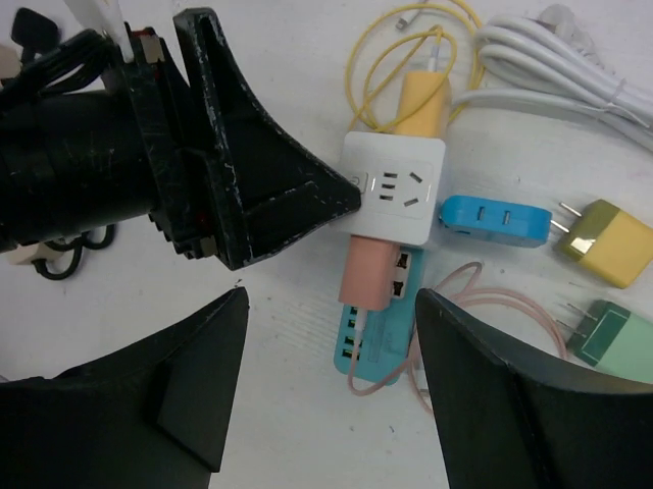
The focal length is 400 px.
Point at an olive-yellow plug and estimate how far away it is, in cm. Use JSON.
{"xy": [610, 243], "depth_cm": 24.5}
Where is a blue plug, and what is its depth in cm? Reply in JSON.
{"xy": [513, 224], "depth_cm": 20.2}
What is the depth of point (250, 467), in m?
0.34
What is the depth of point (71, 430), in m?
0.05
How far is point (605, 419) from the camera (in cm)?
4.9
